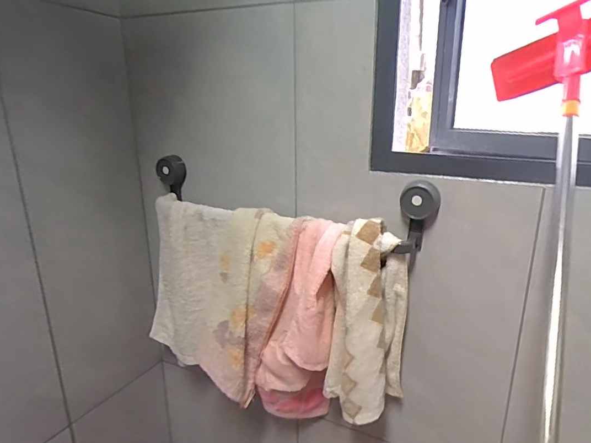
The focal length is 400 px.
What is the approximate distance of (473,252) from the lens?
617 millimetres

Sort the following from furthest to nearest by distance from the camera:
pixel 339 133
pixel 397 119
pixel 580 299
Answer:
pixel 397 119 → pixel 339 133 → pixel 580 299

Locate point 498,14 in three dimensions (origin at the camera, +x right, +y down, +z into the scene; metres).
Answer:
(0.381, -0.388, 0.715)

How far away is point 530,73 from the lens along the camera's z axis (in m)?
0.679

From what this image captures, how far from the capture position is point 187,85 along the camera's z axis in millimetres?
940

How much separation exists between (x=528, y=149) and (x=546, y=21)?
214mm

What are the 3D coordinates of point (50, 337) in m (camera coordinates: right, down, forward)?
(-0.494, 0.236, 0.859)

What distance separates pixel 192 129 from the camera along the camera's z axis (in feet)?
3.114

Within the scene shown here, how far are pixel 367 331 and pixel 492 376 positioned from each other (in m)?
0.239

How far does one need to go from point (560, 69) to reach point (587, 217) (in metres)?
0.237

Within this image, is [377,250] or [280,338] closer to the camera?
[377,250]

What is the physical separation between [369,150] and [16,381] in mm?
786

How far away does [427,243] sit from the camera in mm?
647

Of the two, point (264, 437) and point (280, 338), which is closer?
point (280, 338)

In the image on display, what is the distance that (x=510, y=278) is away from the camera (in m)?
0.597

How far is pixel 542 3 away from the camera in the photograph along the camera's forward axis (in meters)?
0.644

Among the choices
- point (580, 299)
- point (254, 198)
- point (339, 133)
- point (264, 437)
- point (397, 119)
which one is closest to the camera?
point (580, 299)

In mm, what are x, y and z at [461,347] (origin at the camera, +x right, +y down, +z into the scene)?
(294, 223, 679)

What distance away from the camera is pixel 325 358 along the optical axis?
0.677m

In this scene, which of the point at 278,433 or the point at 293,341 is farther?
the point at 278,433

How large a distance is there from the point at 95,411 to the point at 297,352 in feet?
1.879

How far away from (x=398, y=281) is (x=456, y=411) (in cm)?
28.1

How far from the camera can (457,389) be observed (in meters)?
0.698
